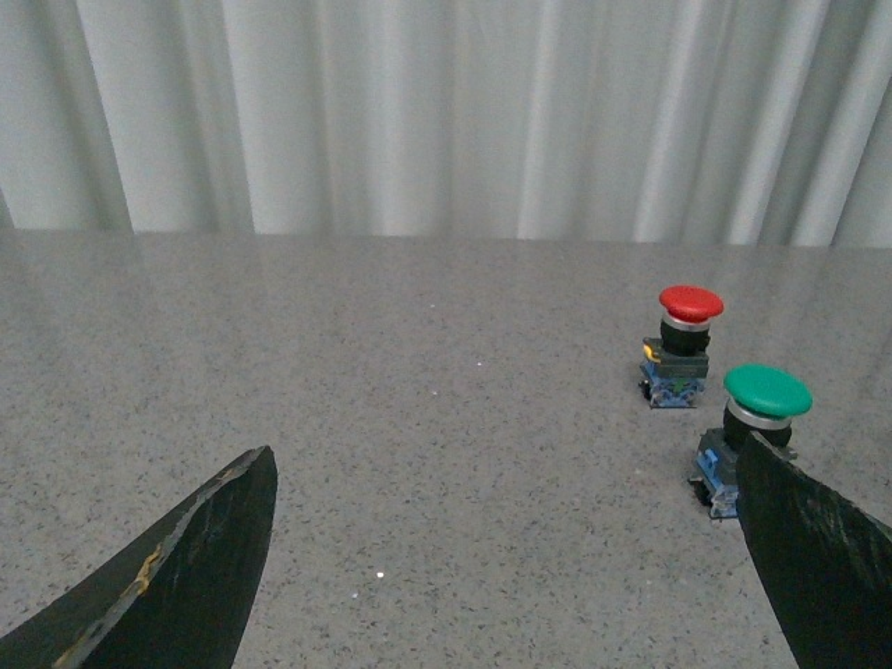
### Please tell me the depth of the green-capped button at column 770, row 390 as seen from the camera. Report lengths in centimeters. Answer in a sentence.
The depth of the green-capped button at column 770, row 390 is 26.2 centimeters.

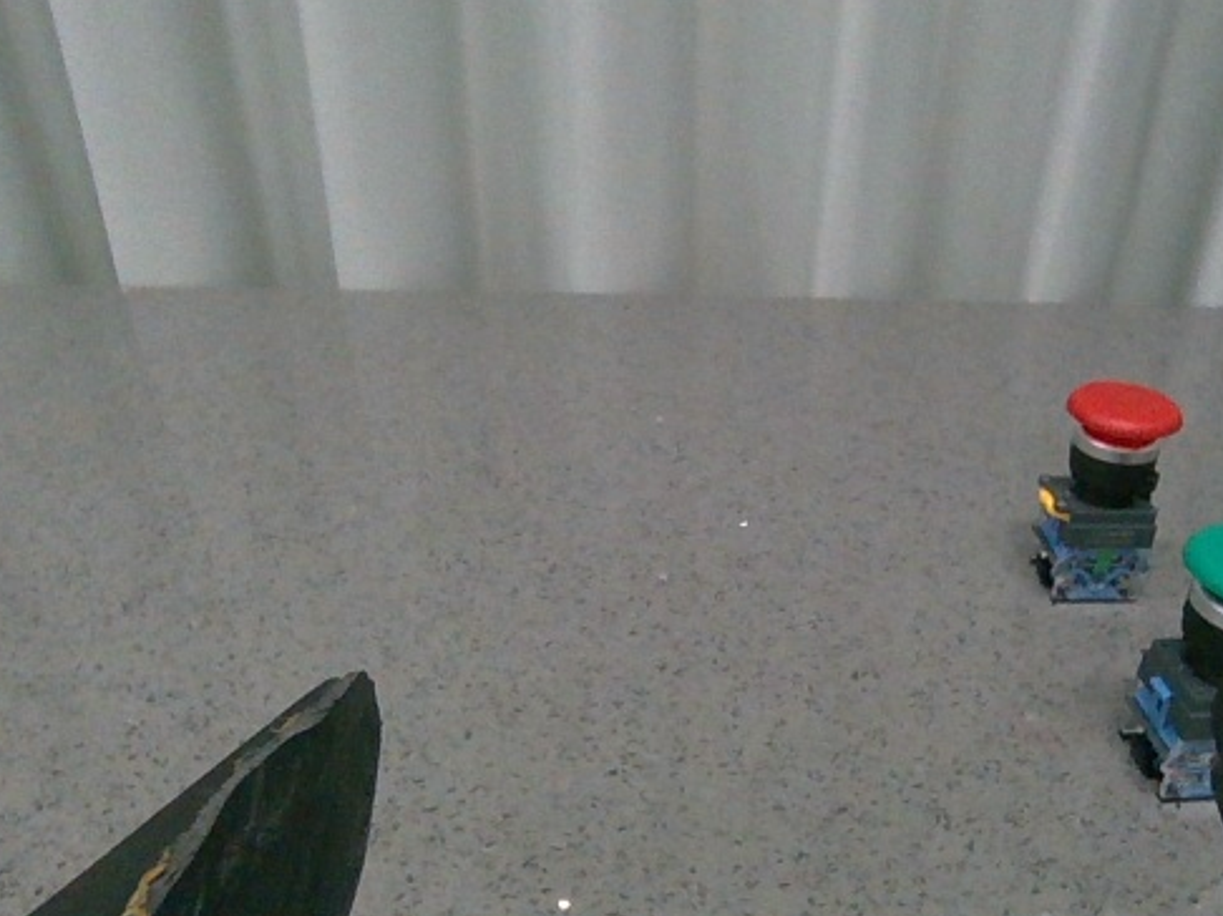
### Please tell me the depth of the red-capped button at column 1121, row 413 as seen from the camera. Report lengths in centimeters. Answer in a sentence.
The depth of the red-capped button at column 1121, row 413 is 33.8 centimeters.

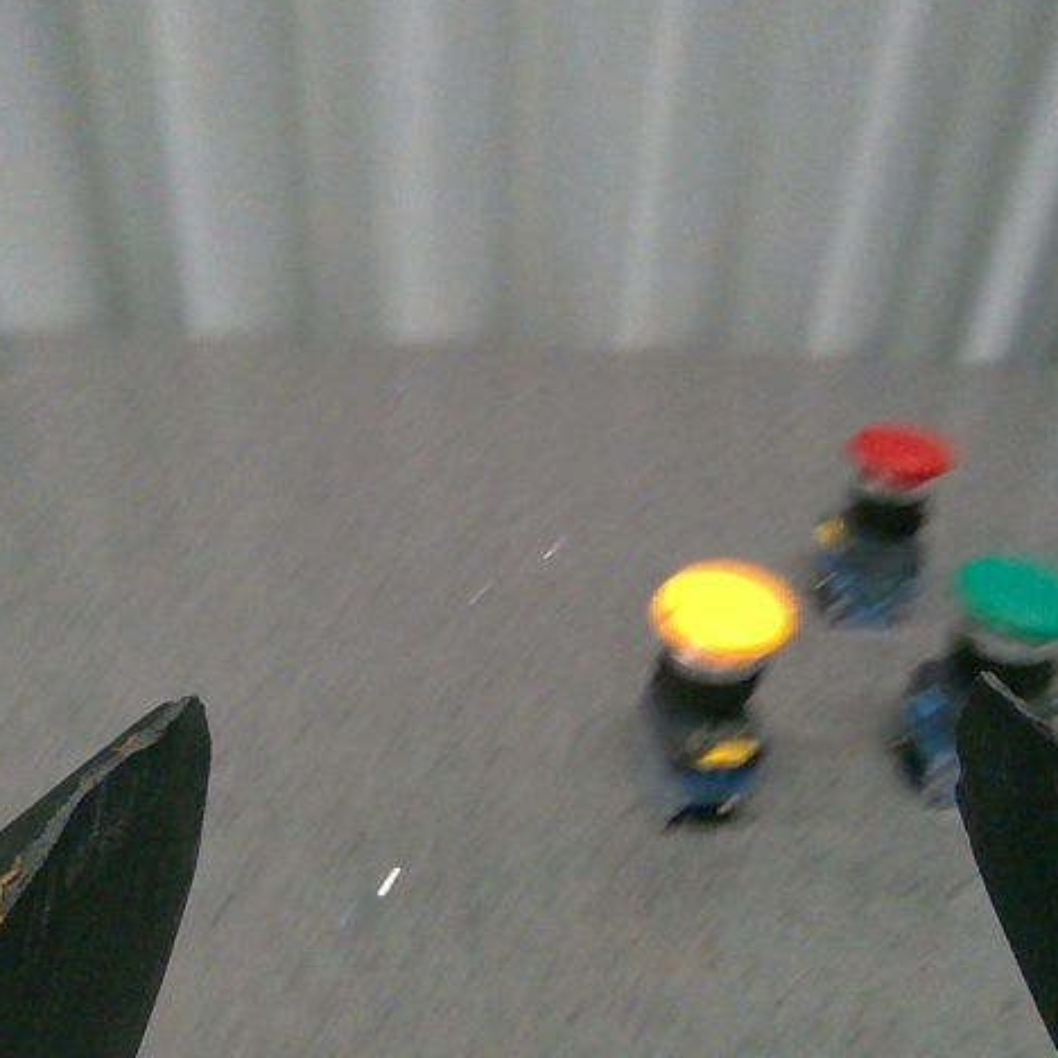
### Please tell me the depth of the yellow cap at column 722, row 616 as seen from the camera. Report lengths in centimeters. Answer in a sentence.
The depth of the yellow cap at column 722, row 616 is 25.2 centimeters.

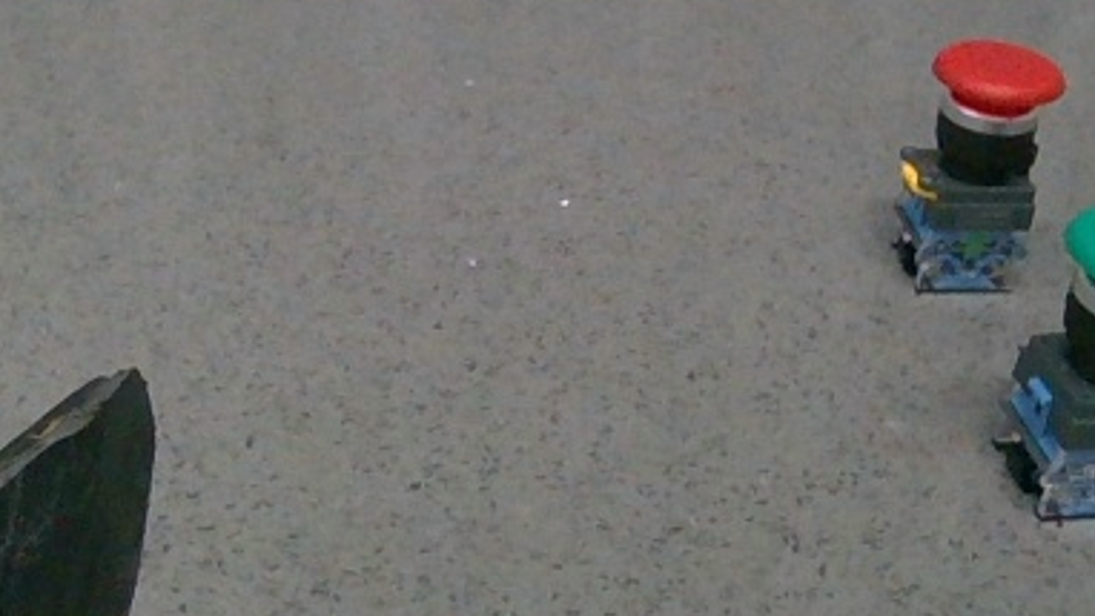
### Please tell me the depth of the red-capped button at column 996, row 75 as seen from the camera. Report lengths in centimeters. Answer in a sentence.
The depth of the red-capped button at column 996, row 75 is 33.9 centimeters.

